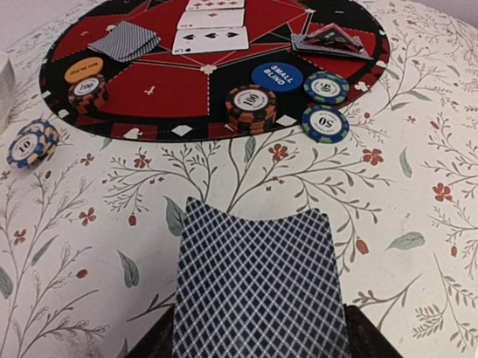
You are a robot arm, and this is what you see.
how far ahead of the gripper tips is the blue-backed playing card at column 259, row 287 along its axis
0.2 inches

